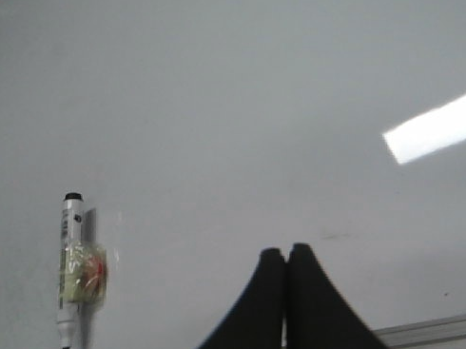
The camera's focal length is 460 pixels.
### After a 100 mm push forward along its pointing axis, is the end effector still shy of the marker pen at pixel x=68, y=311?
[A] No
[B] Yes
B

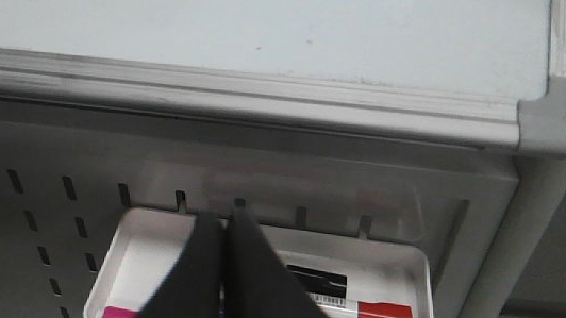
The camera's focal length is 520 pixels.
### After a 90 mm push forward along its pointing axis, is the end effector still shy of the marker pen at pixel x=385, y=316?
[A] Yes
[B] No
A

